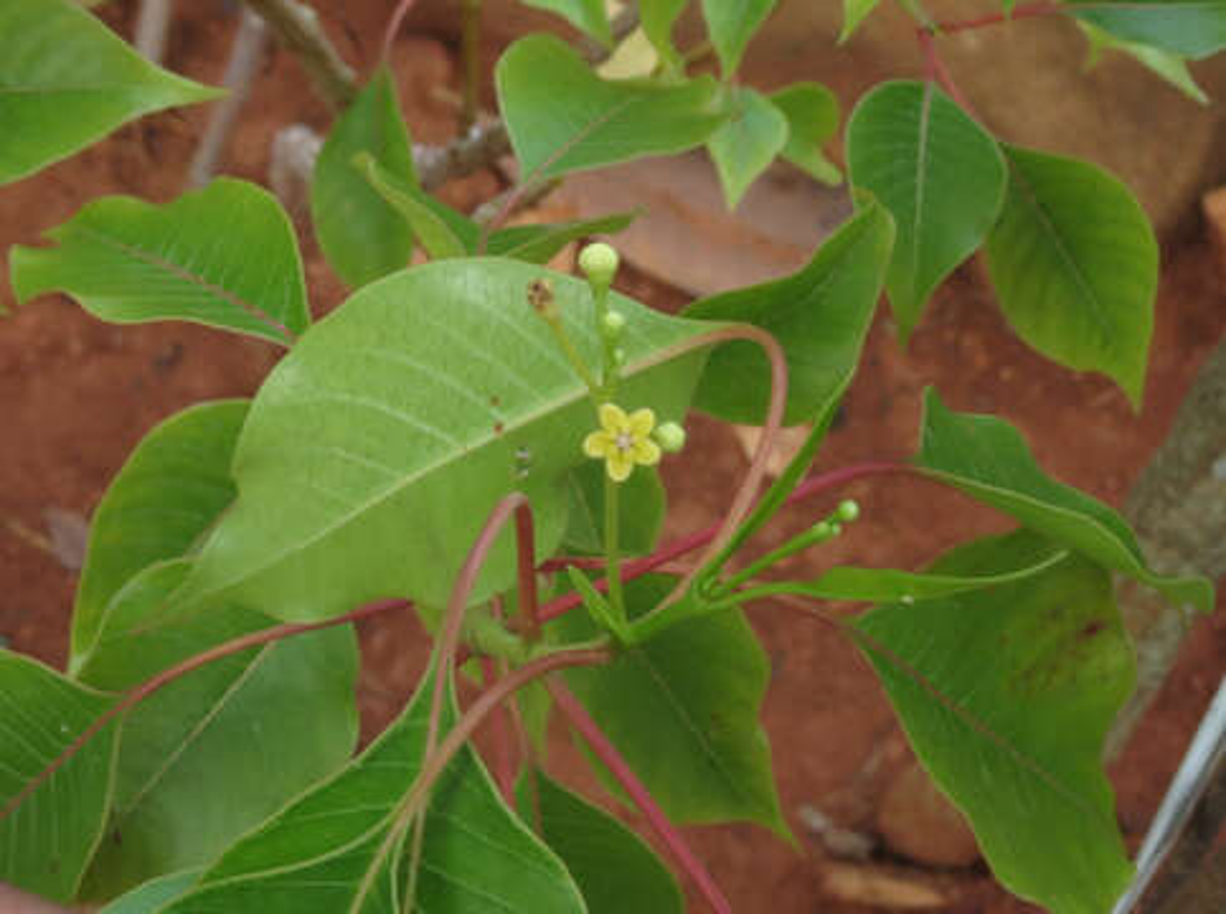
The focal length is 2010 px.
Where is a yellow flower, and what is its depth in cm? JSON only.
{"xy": [623, 440], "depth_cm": 28.4}
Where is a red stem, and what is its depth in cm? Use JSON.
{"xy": [711, 531], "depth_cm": 34.6}
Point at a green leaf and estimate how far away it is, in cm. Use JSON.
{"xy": [420, 437], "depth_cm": 29.7}
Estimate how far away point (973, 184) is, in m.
0.398
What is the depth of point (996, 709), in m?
0.364
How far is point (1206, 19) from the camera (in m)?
0.390
